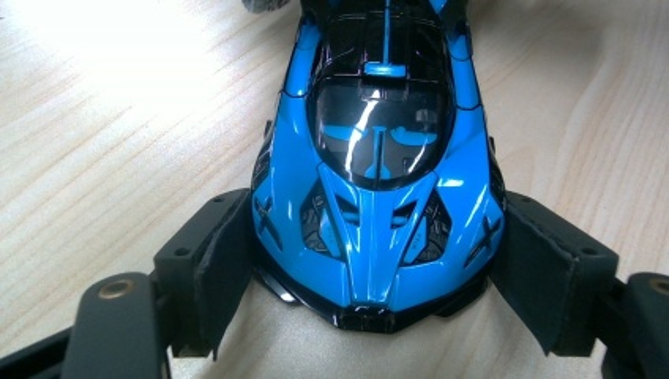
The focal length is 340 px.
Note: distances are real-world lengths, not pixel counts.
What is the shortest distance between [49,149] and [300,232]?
112 mm

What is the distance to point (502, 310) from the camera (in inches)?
3.87

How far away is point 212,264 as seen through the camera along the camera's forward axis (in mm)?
66

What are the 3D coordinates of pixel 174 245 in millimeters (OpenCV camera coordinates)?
(-31, 11, 65)

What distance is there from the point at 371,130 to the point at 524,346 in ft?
0.239

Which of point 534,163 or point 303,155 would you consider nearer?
point 303,155

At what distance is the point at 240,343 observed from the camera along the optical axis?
9.4 centimetres

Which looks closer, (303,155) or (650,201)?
(303,155)

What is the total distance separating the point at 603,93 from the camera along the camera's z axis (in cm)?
14.2

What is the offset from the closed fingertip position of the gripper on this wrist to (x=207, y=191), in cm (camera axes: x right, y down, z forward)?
(-5.3, -0.7, 0.4)

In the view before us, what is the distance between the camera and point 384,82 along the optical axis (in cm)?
8.7

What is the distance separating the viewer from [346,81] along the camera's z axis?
3.47 inches

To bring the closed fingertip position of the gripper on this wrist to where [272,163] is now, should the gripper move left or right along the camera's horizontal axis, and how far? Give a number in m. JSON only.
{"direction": "left", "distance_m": 0.025}

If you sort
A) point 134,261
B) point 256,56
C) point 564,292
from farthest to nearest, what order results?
point 256,56 → point 134,261 → point 564,292

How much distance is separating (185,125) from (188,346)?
0.299 ft

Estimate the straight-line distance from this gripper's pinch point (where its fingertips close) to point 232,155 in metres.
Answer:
0.052

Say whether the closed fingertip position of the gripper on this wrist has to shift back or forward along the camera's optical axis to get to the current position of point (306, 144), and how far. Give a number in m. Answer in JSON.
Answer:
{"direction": "back", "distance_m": 0.027}

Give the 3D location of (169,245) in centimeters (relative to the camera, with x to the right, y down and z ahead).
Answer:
(-3.2, 1.1, 6.5)

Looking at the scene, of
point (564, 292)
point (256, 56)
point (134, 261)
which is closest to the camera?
point (564, 292)

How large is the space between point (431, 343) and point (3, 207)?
5.64 inches

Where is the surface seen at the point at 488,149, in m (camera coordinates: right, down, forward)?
(0.038, -0.010, 0.085)

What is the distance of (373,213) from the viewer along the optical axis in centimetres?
7.8

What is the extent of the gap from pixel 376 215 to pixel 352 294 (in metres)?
0.018

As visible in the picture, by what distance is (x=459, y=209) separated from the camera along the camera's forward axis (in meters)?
0.078

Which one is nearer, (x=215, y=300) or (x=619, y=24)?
(x=215, y=300)

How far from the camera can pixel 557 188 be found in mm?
119

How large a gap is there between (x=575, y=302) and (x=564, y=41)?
0.145 meters
